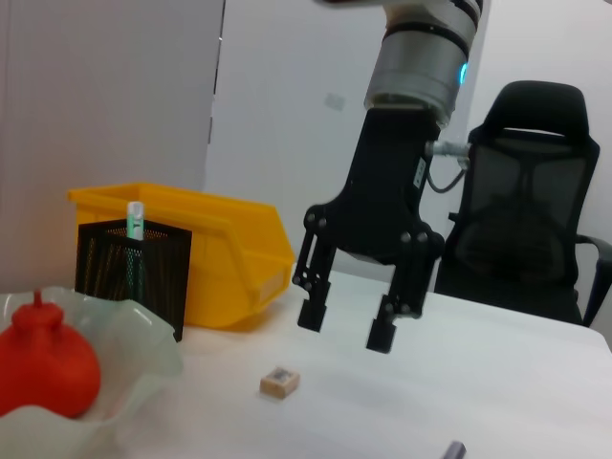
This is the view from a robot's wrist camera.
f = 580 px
the green art knife located at <135, 218> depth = 533 mm.
closer to camera (the spot at pixel <250, 222> vs the eraser located at <279, 382>) = The eraser located at <279, 382>.
the spot at pixel <169, 91> camera distance = 818 mm.
